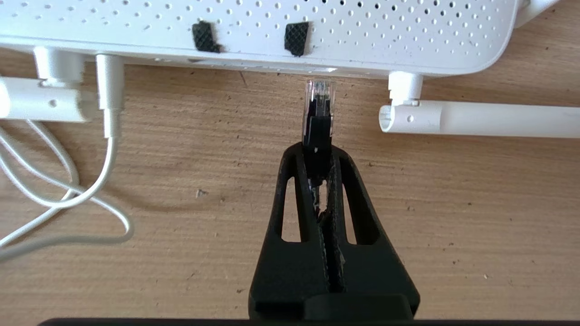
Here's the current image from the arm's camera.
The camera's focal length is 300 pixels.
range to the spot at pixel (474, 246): 0.17 m.
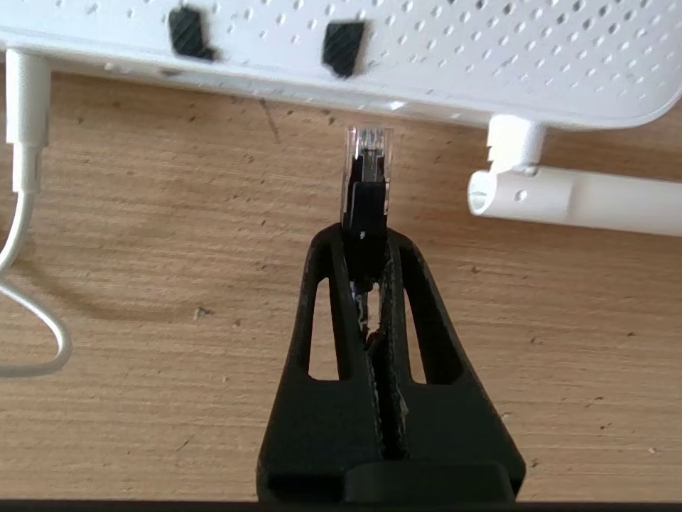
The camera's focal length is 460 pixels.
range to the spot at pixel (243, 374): 0.15 m.
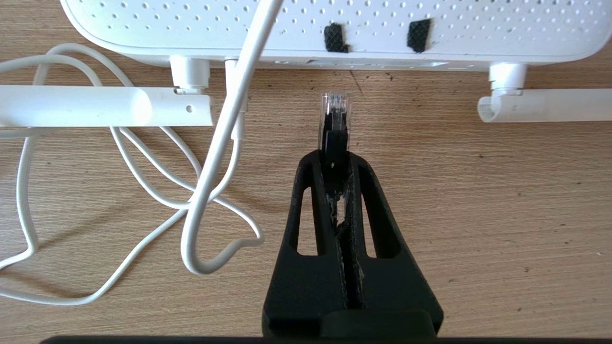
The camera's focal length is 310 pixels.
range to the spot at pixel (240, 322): 0.17 m.
